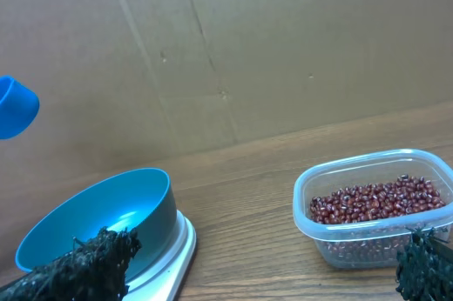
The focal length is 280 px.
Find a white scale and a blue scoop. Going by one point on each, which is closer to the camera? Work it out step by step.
White scale: at (154, 284), depth ≈ 30.7 cm
Blue scoop: at (15, 100), depth ≈ 38.5 cm
Compare the depths: 30.7 < 38.5
Closer to the camera: white scale
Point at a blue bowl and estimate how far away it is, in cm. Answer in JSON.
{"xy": [129, 201], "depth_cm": 40.3}
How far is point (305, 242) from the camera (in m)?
0.338
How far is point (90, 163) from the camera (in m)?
0.723
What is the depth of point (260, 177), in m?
0.497
